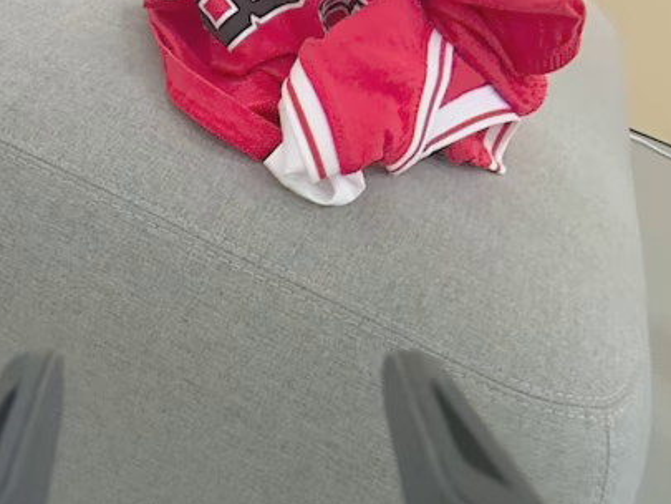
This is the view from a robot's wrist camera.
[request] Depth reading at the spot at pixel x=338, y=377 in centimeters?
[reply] 35.0 centimetres
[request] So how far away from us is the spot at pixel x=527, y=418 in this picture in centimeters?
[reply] 35.4 centimetres
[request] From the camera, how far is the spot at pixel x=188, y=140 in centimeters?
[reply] 37.9 centimetres
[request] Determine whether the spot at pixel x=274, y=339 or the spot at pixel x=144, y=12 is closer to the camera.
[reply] the spot at pixel x=274, y=339
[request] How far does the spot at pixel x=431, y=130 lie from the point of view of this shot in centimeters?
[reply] 39.9 centimetres
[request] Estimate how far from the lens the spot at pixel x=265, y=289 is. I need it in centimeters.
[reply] 35.2 centimetres
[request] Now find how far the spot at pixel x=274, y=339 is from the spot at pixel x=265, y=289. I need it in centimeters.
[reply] 2.2 centimetres
